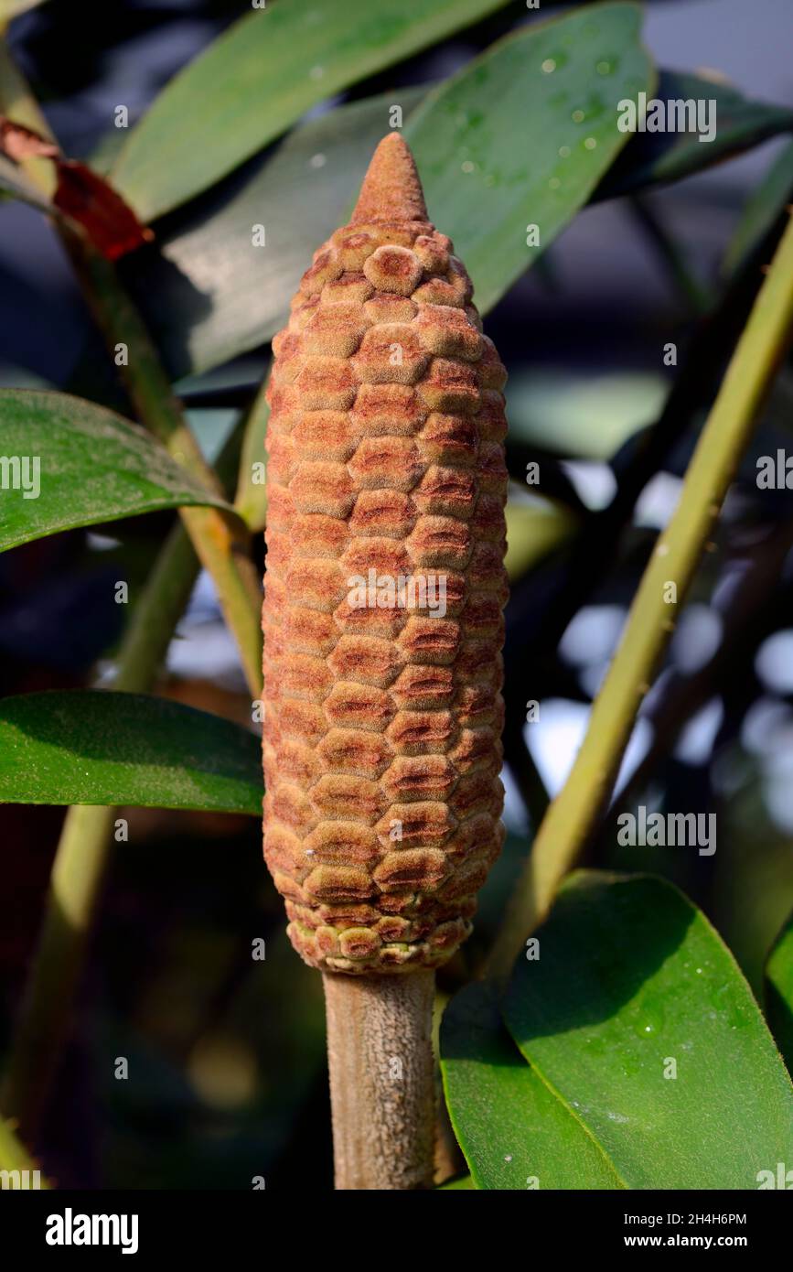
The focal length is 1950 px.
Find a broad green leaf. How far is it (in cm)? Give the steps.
Location: (224, 256)
Opposite edges: (160, 348), (412, 88)
Apparent size = sqrt((412 - 160)**2 + (348 - 88)**2) = 362 px
True size ~ 6.3 cm
Distance = focal length * true size / apparent size = 1950 * 6.3 / 362 = 33.9 cm
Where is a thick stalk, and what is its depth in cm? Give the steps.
Location: (381, 1079)
Opposite edges: (379, 977), (384, 1188)
Apparent size = sqrt((384 - 379)**2 + (1188 - 977)**2) = 211 px
True size ~ 2.9 cm
Distance = focal length * true size / apparent size = 1950 * 2.9 / 211 = 26.8 cm
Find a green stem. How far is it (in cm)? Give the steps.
Location: (185, 449)
Opposite edges: (66, 231), (261, 690)
Apparent size = sqrt((261 - 66)**2 + (690 - 231)**2) = 499 px
True size ~ 8.0 cm
Distance = focal length * true size / apparent size = 1950 * 8.0 / 499 = 31.3 cm
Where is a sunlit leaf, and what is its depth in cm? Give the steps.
Location: (509, 1106)
Opposite edges: (446, 1007), (563, 1186)
Apparent size = sqrt((563 - 446)**2 + (1186 - 1007)**2) = 214 px
True size ~ 2.8 cm
Distance = focal length * true size / apparent size = 1950 * 2.8 / 214 = 25.5 cm
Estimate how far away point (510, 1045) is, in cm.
27.5
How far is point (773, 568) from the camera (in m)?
0.456
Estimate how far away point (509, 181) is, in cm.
31.7
